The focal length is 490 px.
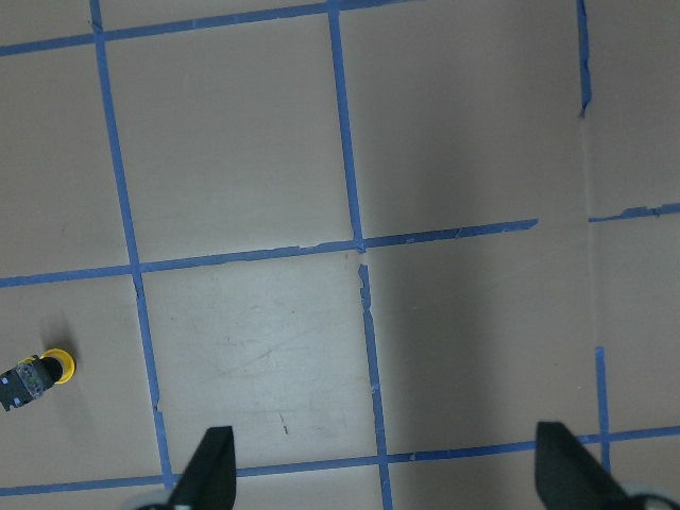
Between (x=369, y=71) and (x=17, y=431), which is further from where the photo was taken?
(x=17, y=431)

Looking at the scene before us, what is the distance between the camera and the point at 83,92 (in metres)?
0.511

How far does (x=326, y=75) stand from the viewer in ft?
1.644

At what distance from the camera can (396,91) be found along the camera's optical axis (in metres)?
0.501

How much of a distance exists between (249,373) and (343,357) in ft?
0.344

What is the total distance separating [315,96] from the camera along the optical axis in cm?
50.4

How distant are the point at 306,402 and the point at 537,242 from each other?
11.75 inches

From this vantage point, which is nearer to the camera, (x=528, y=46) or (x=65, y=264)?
(x=528, y=46)

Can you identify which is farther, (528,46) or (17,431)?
(17,431)

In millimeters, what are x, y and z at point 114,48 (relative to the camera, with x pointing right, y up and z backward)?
(-235, 214, -505)

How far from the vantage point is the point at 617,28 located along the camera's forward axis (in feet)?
1.598

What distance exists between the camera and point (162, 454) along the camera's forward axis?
55.0cm

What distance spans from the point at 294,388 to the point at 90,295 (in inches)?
9.56

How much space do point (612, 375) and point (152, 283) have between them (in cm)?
50.2

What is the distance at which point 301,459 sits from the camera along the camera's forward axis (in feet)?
1.789

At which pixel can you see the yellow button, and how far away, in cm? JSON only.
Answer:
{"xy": [69, 366], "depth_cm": 53.4}

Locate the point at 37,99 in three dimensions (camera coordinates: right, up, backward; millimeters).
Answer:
(-319, 165, -513)

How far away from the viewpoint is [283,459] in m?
0.546
